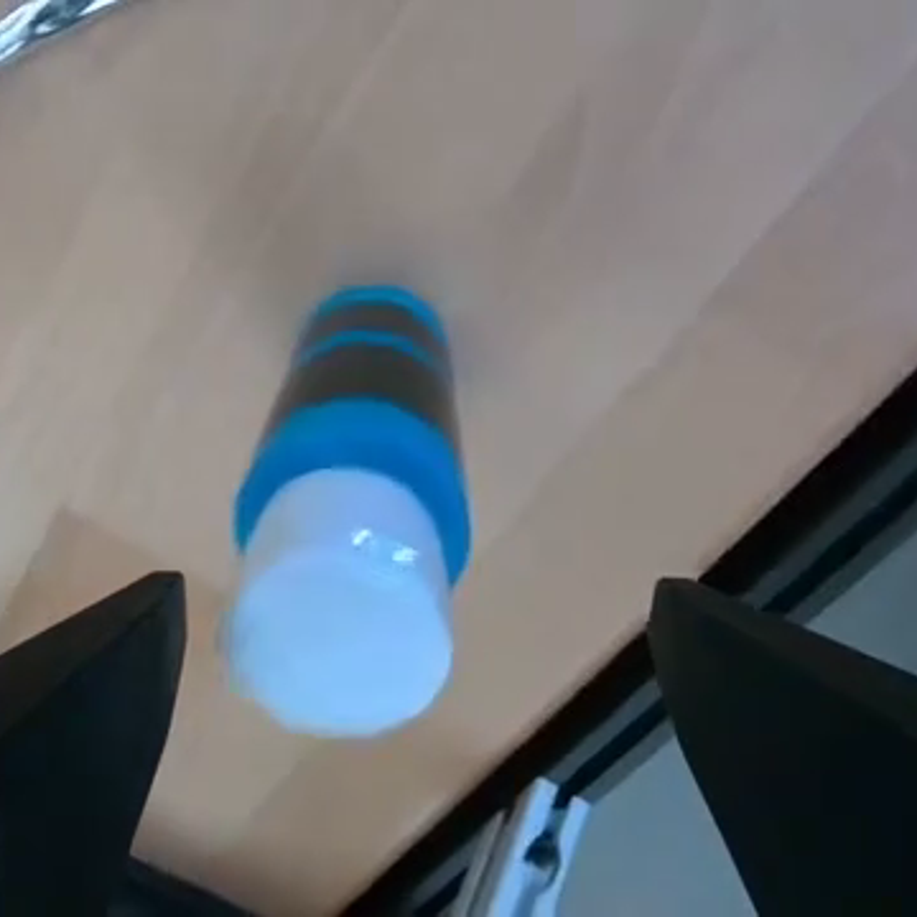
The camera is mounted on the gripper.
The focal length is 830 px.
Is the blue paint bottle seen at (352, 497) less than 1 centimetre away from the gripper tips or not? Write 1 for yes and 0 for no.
0

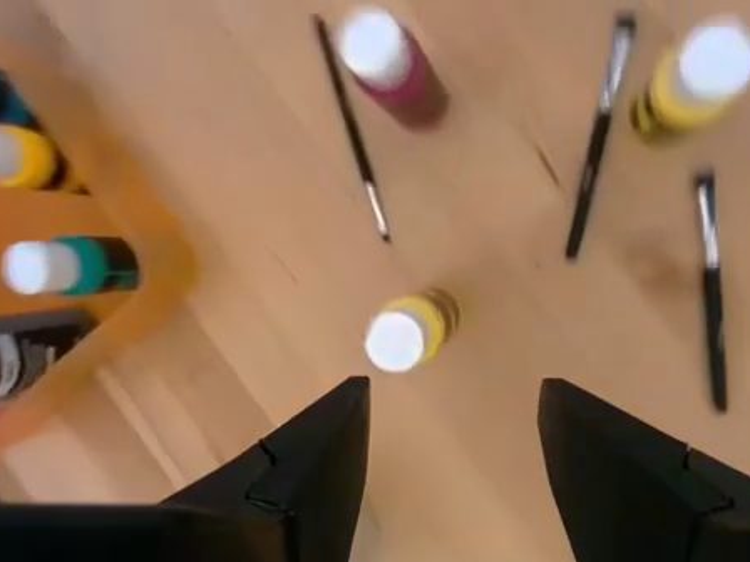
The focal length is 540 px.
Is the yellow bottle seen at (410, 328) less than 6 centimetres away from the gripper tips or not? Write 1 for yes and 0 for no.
0

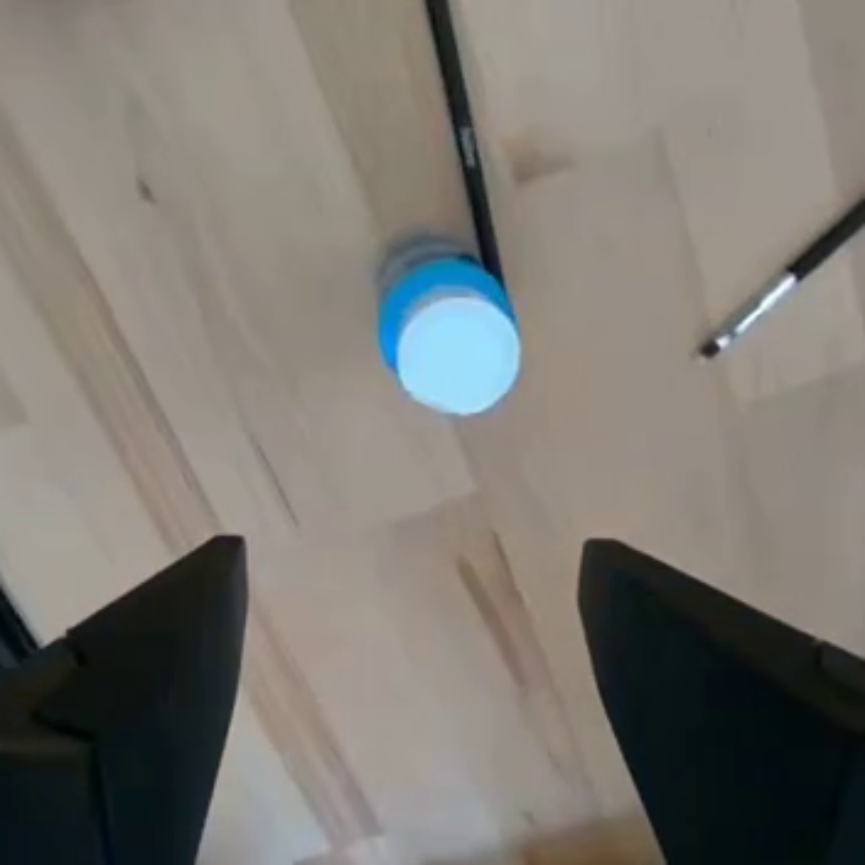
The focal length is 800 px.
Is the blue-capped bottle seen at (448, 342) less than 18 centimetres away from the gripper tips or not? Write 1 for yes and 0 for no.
1

